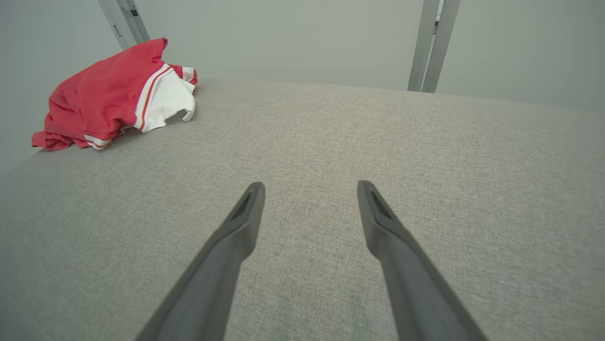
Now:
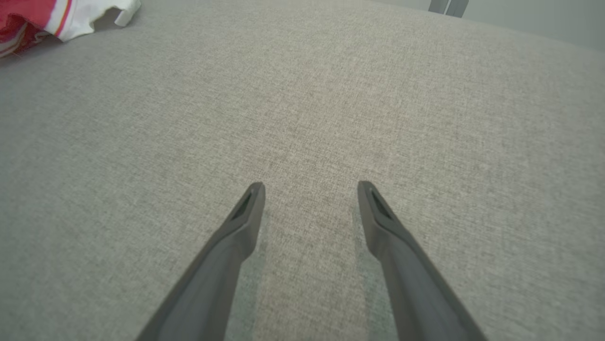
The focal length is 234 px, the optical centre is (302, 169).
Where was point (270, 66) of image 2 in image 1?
[298, 145]
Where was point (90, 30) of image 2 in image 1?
[164, 124]
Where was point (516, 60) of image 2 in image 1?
[469, 126]
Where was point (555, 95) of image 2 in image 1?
[497, 148]
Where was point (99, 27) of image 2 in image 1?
[169, 122]
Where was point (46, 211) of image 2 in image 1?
[160, 251]
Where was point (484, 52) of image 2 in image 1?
[445, 123]
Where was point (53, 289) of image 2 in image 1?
hidden
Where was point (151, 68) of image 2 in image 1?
[216, 151]
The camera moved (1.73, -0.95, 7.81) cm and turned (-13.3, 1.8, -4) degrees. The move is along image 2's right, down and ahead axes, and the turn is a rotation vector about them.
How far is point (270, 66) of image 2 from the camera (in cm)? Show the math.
Same point in image 1: (298, 145)
Lens distortion: small
With the camera's turn undone = (298, 145) rotated by (13.3, -1.8, 4) degrees = (294, 87)
Disparity in x = 294 - 270 = 24 px
Pixels from centre = 294 - 302 = -8 px
Depth = (focal length * move right - pixels from centre * move ahead) / disparity = (234 * 1.73 - (-8) * 7.81) / 24 = (404.82 - (-62.48)) / 24 = 467.3 / 24 = 19.5 cm
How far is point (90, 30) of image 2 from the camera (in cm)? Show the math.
Same point in image 1: (164, 124)
Lens distortion: too large to triangulate
Depth by eye: about 24.3 cm
